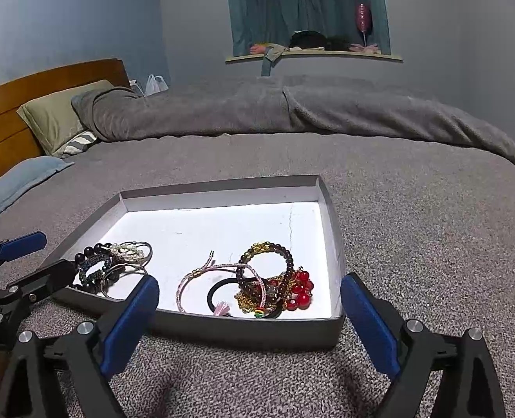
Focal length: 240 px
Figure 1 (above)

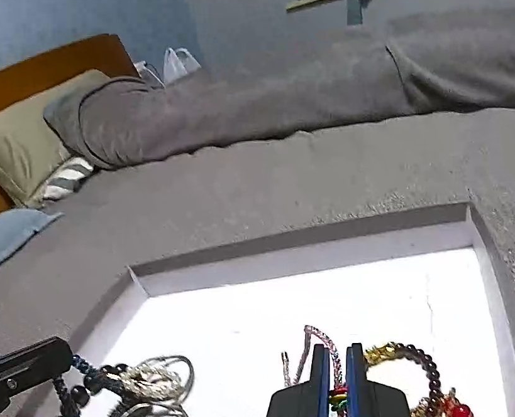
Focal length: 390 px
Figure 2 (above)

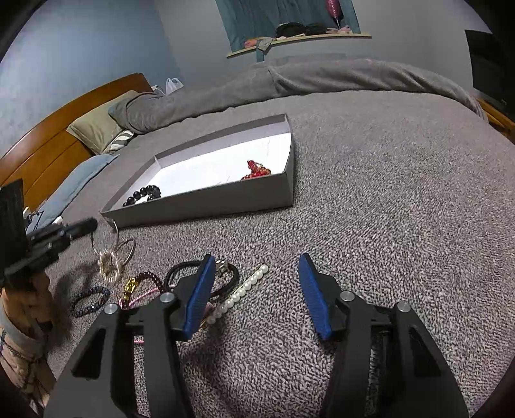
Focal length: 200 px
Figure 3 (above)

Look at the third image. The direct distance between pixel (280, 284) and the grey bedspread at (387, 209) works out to 10.4 cm.
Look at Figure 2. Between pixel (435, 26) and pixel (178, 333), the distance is 101.7 cm.
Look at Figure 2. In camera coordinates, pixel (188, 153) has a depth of 85.6 cm.
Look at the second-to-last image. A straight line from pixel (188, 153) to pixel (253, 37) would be 168.1 cm long.
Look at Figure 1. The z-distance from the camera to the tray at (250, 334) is 13.0 cm.
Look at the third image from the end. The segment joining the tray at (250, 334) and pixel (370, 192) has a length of 24.9 cm.
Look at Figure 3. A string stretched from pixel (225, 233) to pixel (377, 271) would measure 12.6 cm.
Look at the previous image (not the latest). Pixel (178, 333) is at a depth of 27.8 cm.
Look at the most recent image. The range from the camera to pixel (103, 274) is 17.9 cm.
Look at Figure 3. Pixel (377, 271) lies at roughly 10.3 cm from the camera.
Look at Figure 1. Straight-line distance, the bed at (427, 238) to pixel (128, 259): 30.6 cm.
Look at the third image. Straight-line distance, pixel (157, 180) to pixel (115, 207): 10.0 cm.
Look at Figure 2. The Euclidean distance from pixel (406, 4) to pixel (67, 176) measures 181.4 cm.
